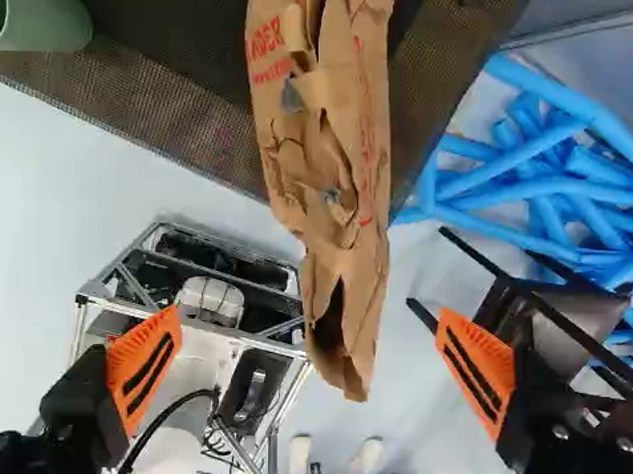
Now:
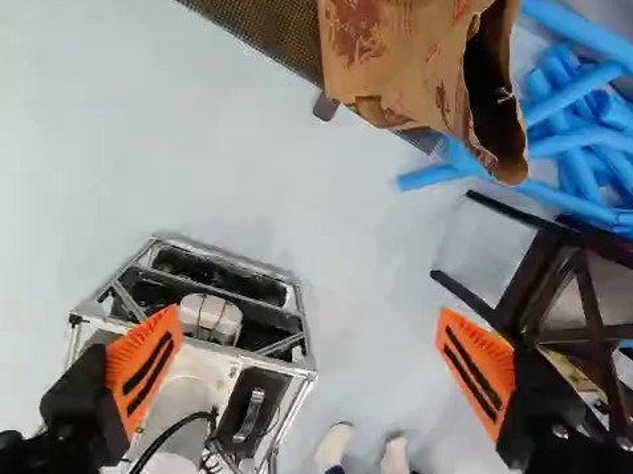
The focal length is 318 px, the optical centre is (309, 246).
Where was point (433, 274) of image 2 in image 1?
[408, 301]
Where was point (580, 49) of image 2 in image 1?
[548, 101]
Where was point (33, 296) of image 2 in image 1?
[34, 323]
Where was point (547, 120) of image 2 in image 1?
[514, 168]
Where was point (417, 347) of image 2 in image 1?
[394, 365]
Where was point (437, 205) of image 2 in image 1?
[410, 240]
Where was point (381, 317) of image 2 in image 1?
hidden
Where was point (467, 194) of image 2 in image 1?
[440, 231]
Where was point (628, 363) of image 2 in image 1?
[599, 379]
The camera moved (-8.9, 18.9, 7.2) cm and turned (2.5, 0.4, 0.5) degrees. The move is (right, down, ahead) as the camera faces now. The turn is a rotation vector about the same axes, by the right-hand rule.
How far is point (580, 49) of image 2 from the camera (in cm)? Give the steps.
Match in image 1: (548, 101)
Lens distortion: too large to triangulate
Estimated depth ≈ 98.7 cm
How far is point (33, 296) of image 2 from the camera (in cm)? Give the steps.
Match in image 1: (34, 323)
Lens distortion: small
With the camera's turn undone = (34, 323) rotated by (-2.5, -0.4, -0.5) degrees = (28, 341)
Disparity in y = 341 − 296 = 45 px
Pixels from centre = 341 − 246 = 95 px
Depth = (focal length × move down − pixels from centre × move ahead) ÷ disparity = (318 × 18.9 − 95 × 7.2) ÷ 45 = (6010.2 − 684) ÷ 45 = 5326.2 ÷ 45 = 118.4 cm
